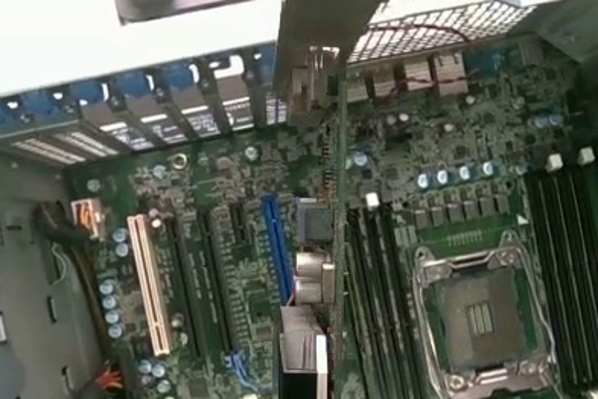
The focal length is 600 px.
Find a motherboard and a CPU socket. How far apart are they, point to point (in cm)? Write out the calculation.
Motherboard: at (487, 372), depth ≈ 37.3 cm
CPU socket: at (484, 329), depth ≈ 37.5 cm
Offset across the image ≈ 2.6 cm
Depth offset = 37.5 - 37.3 = 0.2 cm
Distance = √(offset across the image² + depth offset²) = √(2.6² + 0.2²) = 2.6 cm
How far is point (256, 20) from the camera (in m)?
0.22
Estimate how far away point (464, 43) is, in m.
0.34
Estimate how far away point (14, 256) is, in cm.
28.6
